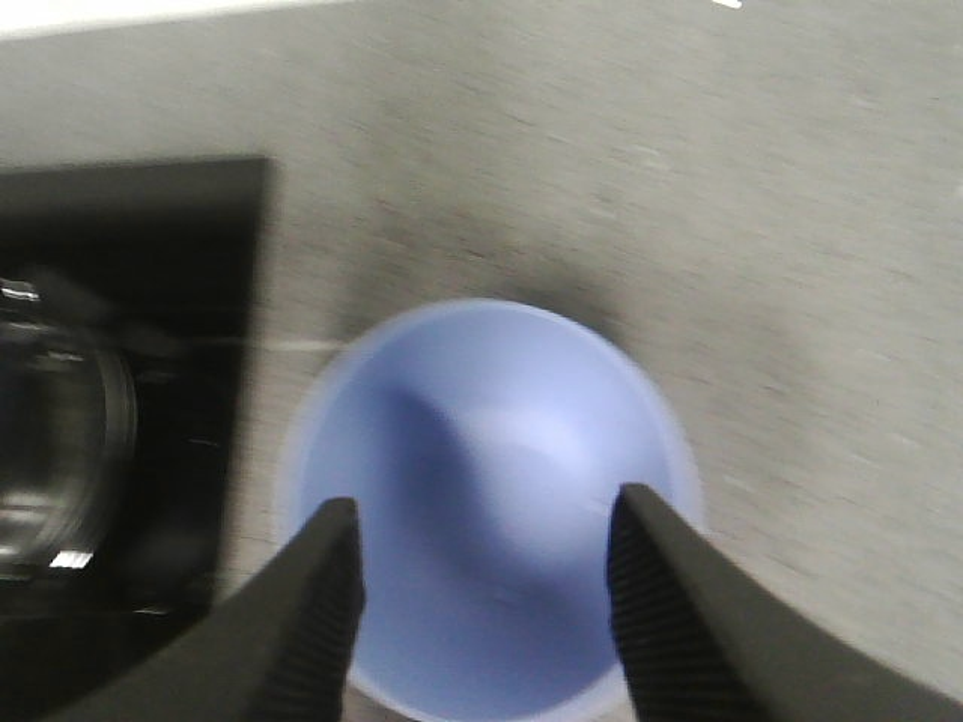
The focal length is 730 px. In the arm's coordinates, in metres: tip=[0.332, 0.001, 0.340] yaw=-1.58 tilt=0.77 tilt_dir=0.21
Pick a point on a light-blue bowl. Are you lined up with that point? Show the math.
Light-blue bowl: pixel (483, 427)
Spot straight below the gripper: (595, 604)
Offset right in the image ≈ -0.043 m
Offset up in the image ≈ 0.075 m
Image right, in the arm's axes = (cos(yaw), sin(yaw)) = (cos(-1.58), sin(-1.58)) = (-0.009, -1.000)
Image up, in the arm's axes = (-sin(yaw), cos(yaw)) = (1.000, -0.009)
Move = offset right · image right + offset up · image up = -0.043 · (-0.009, -1.000) + 0.075 · (1.000, -0.009) = (0.075, 0.042) m
Target = tip + move = (0.332, 0.001) + (0.075, 0.042) = (0.407, 0.043) m
Distance to move = √(0.075² + 0.042²) = 0.086 m
Lined up (within 0.02 m)? 0.086 ≥ 0.02, so no
